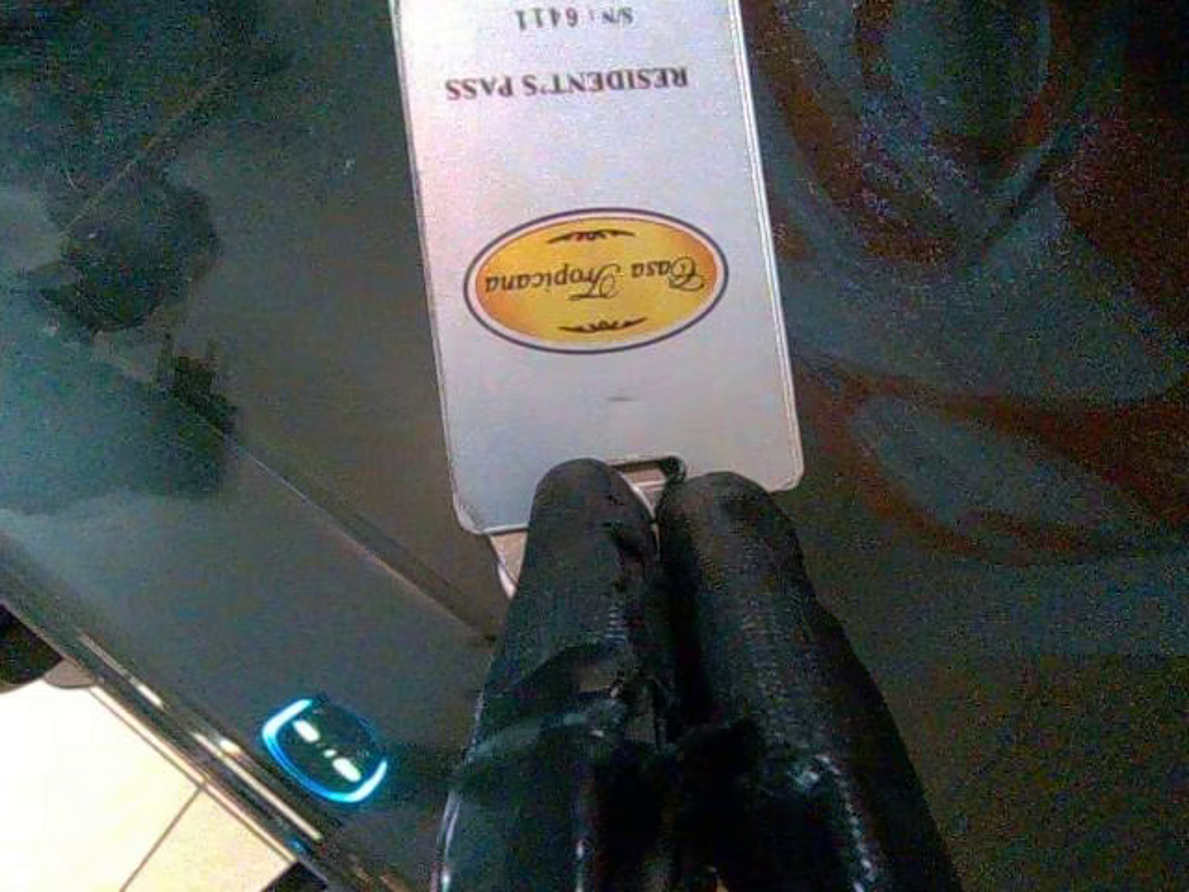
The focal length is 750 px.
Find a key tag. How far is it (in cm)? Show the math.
Location: (584, 147)
Edges: (425, 269), (768, 224)
Apparent size = √((768 − 425)² + (269 − 224)²) = 346 px
Real size ≈ 5.3 cm
Distance from the camera = focal length × real size ÷ apparent size = 750 × 5.3 ÷ 346 = 11.5 cm
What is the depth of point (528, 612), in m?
0.067
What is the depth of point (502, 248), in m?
0.111
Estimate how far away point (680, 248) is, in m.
0.114
